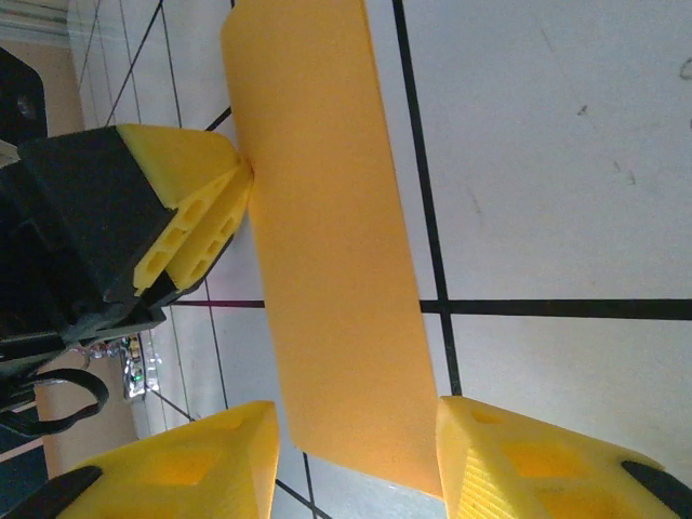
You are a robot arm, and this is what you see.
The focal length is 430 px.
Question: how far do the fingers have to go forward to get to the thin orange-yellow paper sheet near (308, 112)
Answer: 4.0 in

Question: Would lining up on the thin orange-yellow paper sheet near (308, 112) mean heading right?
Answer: Nope

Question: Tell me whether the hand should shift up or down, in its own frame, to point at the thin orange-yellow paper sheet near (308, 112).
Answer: Up

